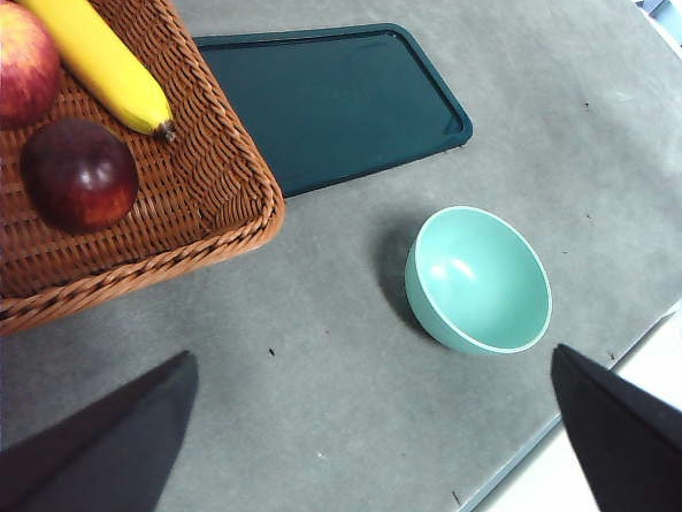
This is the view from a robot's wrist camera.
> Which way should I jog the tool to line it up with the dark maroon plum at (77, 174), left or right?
left
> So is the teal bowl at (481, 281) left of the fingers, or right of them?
right
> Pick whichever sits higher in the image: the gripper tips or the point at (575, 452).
the gripper tips
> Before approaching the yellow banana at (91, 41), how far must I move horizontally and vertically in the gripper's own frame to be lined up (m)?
left 0.188 m / up 0.070 m
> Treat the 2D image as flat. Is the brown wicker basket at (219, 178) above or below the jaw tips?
above
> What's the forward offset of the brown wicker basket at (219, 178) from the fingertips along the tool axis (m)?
0.240 m
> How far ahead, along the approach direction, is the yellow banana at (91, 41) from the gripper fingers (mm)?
261 mm
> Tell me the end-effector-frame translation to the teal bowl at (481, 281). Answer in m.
right 0.088 m / down 0.122 m / forward 0.301 m
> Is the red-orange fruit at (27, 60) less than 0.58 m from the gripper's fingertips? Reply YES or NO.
YES
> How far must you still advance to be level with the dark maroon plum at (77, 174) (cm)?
17.0 cm
